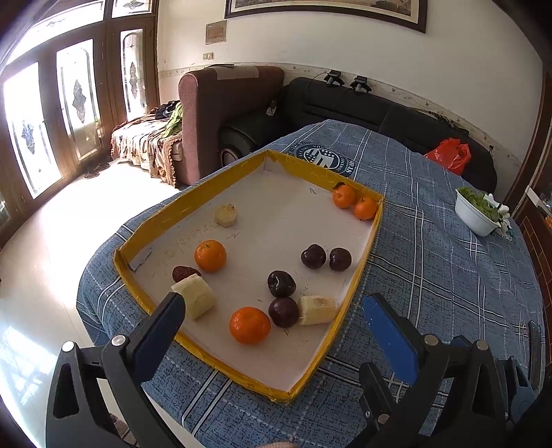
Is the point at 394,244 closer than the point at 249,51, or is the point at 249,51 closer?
the point at 394,244

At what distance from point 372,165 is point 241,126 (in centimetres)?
107.2

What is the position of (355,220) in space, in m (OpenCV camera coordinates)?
(0.128, -0.019, 0.320)

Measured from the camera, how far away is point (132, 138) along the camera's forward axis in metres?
1.59

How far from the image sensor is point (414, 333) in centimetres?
6.7

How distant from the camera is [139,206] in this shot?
56.65 inches

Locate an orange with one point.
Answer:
(210,256)

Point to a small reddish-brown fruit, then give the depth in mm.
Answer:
(183, 273), 204 mm

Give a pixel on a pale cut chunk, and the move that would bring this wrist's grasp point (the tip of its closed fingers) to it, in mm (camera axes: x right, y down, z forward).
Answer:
(316, 310), offset (37, 36, 50)

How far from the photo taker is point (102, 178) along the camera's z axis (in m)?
1.74

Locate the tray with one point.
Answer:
(330, 230)

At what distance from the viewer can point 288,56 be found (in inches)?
56.86

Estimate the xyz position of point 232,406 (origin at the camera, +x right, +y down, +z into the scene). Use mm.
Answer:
(-35, 145, 128)

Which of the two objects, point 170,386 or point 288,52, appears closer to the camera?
point 170,386

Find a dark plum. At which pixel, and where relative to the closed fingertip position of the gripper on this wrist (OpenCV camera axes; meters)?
(283,312), offset (0.008, 0.039, 0.053)

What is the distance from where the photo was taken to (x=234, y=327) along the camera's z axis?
165 mm

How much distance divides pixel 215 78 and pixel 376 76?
1.24 metres

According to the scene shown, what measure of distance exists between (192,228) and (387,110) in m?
1.57

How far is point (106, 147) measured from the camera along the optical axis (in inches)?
80.90

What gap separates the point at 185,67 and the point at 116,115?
113.4 cm

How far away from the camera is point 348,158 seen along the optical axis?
19.01 inches
